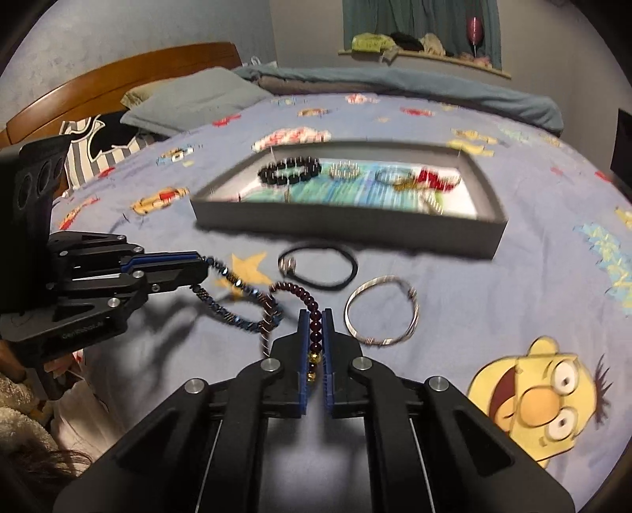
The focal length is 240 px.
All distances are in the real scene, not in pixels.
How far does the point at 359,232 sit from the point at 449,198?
12.7cm

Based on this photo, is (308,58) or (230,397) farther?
(308,58)

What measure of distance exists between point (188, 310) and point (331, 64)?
2.505m

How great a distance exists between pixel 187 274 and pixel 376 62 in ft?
7.971

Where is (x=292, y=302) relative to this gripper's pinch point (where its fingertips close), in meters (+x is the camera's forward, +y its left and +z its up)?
(0.037, 0.015, 0.006)

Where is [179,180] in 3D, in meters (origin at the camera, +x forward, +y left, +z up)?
(0.382, 0.245, 0.143)

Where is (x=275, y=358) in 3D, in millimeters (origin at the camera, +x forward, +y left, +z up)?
(87, 15, -38)

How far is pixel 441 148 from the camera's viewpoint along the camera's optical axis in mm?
273

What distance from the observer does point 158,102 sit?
0.686 m

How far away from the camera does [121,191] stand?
0.419m

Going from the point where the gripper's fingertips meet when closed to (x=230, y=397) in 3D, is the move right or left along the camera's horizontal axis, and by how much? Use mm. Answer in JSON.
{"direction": "left", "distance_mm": 26}

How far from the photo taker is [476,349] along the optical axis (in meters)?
0.112

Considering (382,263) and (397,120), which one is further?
(397,120)

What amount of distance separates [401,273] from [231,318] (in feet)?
0.409

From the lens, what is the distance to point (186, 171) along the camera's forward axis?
409 millimetres

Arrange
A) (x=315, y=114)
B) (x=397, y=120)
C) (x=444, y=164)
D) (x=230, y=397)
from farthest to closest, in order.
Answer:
(x=315, y=114), (x=397, y=120), (x=444, y=164), (x=230, y=397)

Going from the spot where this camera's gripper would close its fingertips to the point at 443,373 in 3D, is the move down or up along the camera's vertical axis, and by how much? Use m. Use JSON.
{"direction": "down", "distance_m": 0.027}

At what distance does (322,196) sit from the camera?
262 millimetres

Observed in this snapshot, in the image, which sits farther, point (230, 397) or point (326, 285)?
point (326, 285)

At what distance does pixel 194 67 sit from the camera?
40.74 inches

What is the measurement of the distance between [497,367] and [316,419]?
108 millimetres

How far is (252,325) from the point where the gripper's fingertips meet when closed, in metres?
0.052

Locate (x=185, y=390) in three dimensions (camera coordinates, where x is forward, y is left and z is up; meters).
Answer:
(0.062, 0.041, -0.043)

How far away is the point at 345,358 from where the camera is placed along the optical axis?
85mm

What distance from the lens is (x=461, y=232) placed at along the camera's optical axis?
0.150 m

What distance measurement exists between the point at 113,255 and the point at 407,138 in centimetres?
48.5

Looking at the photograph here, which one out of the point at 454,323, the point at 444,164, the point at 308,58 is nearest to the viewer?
the point at 454,323
